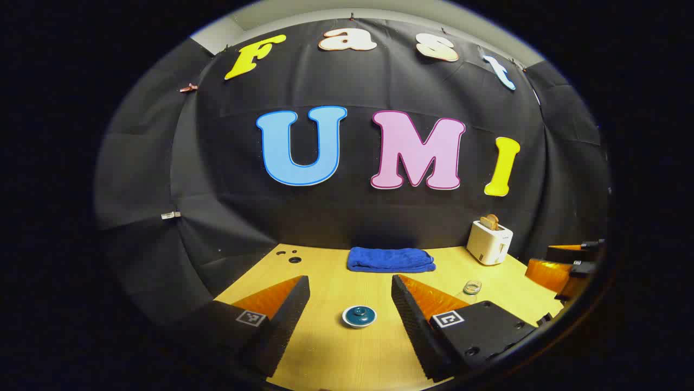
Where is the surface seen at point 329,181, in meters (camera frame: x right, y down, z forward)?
(-0.078, -0.072, 0.628)

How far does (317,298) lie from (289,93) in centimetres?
78.6

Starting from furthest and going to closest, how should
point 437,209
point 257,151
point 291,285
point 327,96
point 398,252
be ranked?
1. point 398,252
2. point 437,209
3. point 257,151
4. point 327,96
5. point 291,285

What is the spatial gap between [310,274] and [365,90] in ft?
2.509

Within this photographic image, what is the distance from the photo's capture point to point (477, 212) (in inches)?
24.82

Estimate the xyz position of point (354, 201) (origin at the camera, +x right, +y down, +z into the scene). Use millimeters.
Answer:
(12, 8, 654)

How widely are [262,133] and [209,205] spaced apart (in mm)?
451

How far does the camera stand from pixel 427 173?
58.9 cm

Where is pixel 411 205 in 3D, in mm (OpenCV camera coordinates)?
(232, 27, 645)

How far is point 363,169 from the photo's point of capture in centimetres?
60.3

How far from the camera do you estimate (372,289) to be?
500 mm

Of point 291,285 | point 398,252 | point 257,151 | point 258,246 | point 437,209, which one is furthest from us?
point 258,246

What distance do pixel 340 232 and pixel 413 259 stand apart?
0.334 meters

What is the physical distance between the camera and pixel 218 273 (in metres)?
0.619

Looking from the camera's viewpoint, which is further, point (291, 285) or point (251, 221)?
point (251, 221)

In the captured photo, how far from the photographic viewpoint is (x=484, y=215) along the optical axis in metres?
0.633

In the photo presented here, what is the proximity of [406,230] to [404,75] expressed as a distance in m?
0.687

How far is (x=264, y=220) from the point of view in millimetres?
727

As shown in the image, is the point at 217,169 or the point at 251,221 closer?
the point at 217,169

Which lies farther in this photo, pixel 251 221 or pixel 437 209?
pixel 251 221

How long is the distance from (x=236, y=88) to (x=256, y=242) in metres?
0.833

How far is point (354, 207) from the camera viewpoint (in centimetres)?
66.6

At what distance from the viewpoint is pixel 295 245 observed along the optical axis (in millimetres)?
822
